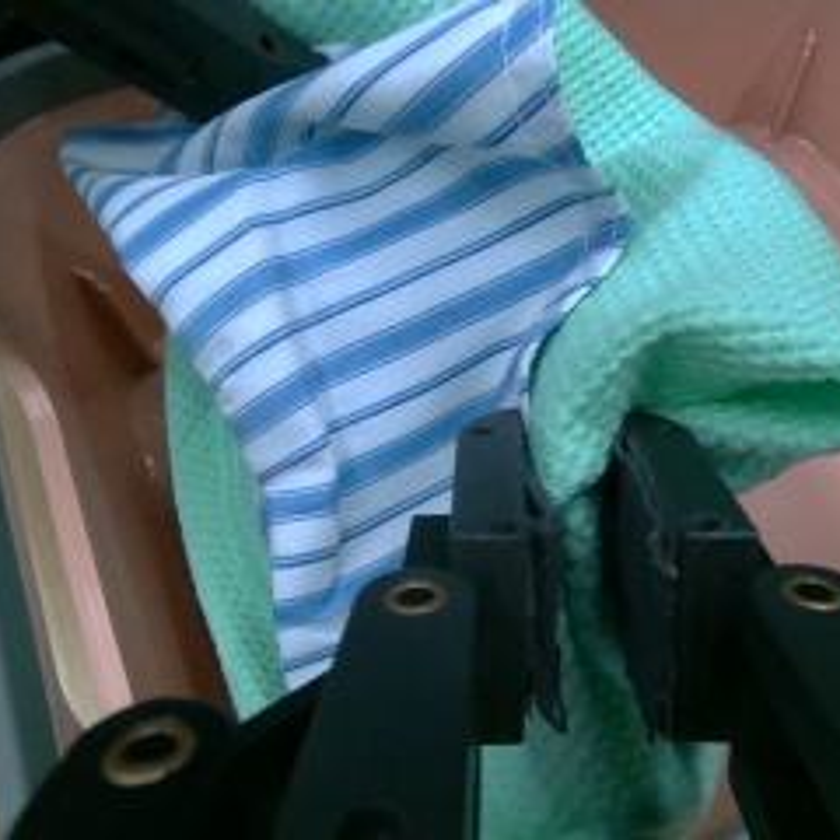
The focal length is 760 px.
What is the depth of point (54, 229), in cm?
18.0
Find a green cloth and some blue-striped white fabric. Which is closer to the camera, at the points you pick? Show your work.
Green cloth: pixel (722, 334), depth ≈ 8.7 cm
Blue-striped white fabric: pixel (365, 232), depth ≈ 10.8 cm
Depths: 8.7 < 10.8
Closer to the camera: green cloth
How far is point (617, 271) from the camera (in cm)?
9.3
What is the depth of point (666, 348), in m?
0.089
